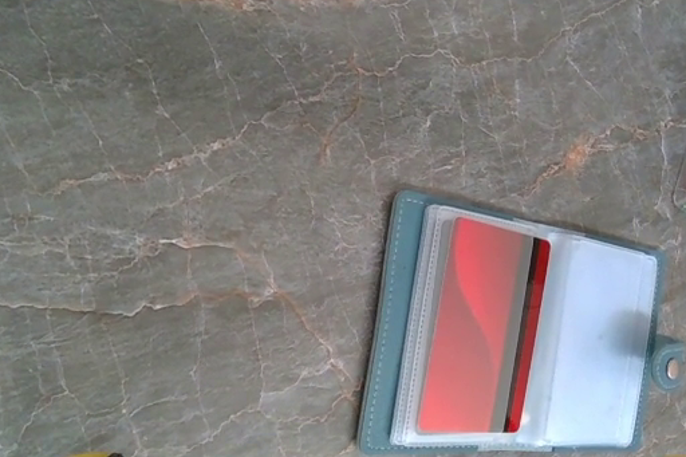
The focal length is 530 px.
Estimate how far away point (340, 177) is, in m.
0.198
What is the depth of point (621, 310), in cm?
25.3
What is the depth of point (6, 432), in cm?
15.8
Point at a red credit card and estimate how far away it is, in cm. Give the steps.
Location: (495, 275)
Edges: (467, 431), (502, 228)
Size in the image = √((502 − 467)² + (431 − 228)²) = 206 px
Actual size ≈ 8.6 cm
Depth = focal length × actual size / size in the image = 530 × 8.6 / 206 = 22.1 cm
